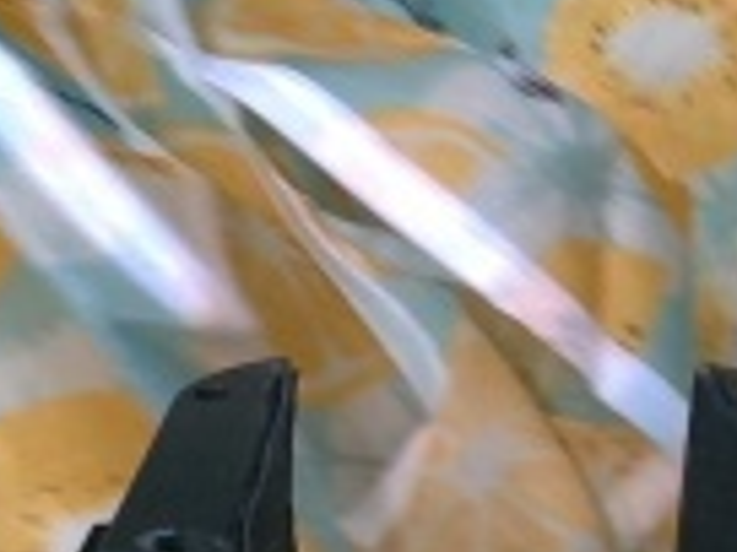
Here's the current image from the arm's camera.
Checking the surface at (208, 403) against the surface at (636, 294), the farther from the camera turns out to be the surface at (636, 294).
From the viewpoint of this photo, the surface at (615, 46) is 22.0 centimetres away.
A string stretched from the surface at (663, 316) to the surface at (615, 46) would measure 5.9 centimetres.
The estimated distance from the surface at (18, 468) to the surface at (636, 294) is 10.1 centimetres.
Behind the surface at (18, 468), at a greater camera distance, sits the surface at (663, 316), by 5.9 centimetres.
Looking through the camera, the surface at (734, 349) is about 19.4 centimetres away.
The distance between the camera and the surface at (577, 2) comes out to 22.6 centimetres.
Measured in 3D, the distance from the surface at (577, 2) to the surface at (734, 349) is 7.4 centimetres.
